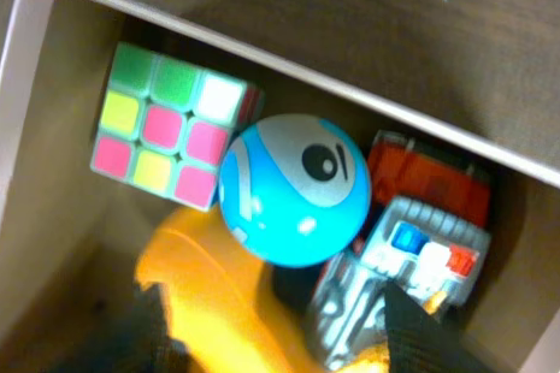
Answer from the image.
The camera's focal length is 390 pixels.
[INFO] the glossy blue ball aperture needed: 5.5 centimeters
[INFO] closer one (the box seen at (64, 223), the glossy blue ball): The glossy blue ball
